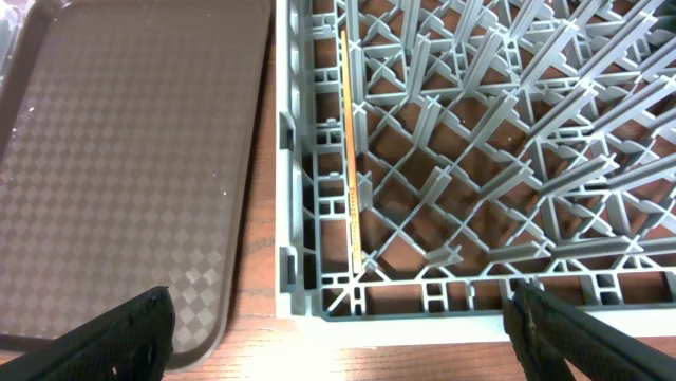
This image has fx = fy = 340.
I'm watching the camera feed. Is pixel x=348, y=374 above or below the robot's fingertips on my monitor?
Below

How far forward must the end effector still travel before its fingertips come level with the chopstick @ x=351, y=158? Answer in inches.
8.7

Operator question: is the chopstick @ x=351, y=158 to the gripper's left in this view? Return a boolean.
False

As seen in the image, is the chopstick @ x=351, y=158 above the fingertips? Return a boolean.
True

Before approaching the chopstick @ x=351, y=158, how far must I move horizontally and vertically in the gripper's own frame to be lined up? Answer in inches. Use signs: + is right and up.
0.5, -1.3

